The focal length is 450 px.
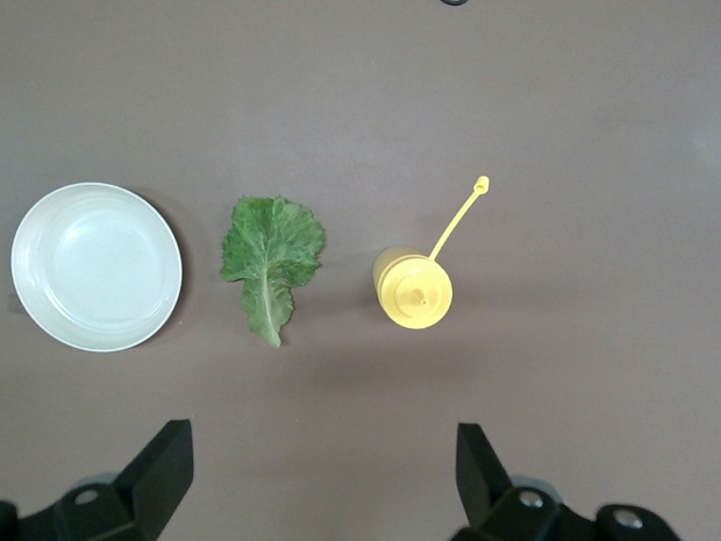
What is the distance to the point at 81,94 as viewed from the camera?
519 millimetres

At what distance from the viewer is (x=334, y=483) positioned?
57.8cm

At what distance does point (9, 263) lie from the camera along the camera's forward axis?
54.0cm

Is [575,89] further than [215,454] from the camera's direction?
No

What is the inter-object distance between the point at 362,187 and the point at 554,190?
0.230m

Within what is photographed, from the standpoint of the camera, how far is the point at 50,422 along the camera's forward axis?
0.565 meters

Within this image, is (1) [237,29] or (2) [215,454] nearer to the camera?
(1) [237,29]

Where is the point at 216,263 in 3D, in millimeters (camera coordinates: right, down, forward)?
(-174, -9, 544)

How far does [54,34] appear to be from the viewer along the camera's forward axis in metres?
0.511

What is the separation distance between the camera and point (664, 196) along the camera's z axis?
53.9cm

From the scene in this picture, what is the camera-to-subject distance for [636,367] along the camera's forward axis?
0.563 meters

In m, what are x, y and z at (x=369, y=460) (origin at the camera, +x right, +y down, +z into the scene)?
(0.011, 0.243, 0.574)

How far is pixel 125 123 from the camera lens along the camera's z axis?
1.717ft

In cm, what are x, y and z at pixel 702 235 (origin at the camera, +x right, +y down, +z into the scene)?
(41.8, -4.3, 54.5)

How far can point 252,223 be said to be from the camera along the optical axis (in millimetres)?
526

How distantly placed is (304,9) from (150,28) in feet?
0.584

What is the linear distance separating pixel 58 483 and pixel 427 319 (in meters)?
0.539

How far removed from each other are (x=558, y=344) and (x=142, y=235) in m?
0.524

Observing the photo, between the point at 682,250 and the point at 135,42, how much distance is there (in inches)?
27.42

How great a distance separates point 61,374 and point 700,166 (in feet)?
2.702
